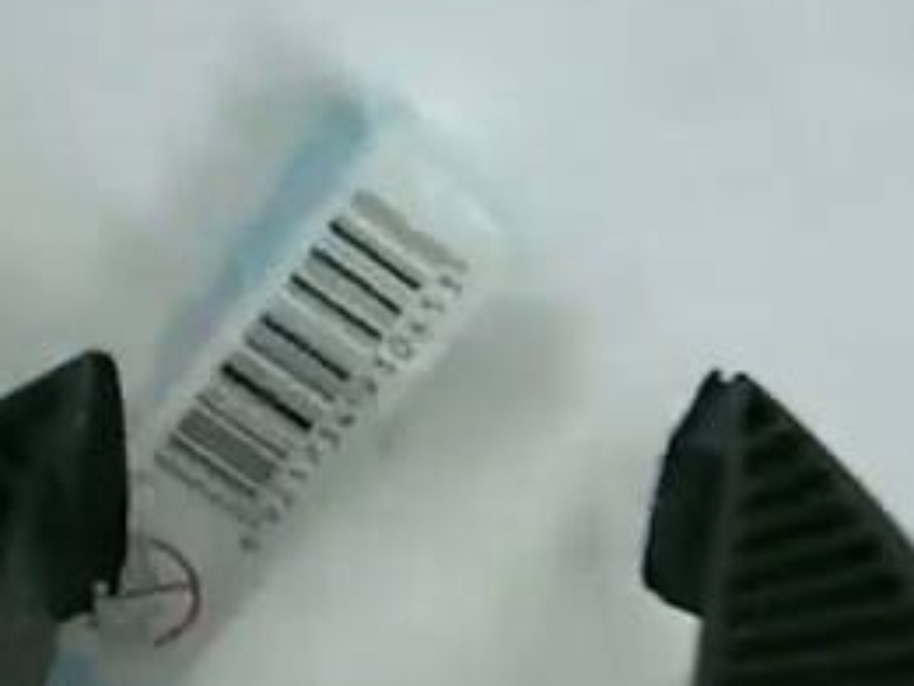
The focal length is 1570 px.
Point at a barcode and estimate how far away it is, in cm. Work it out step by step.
Location: (299, 369)
Edge pixels: (207, 493), (411, 226)
Size in the image = sqrt((411 - 207)^2 + (493 - 226)^2) = 336 px
Real size: about 3.4 cm
Distance from the camera = focal length * real size / size in the image = 1570 * 3.4 / 336 = 15.9 cm
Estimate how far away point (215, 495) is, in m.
0.157
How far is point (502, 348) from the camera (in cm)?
15.3
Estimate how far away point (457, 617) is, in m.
0.164
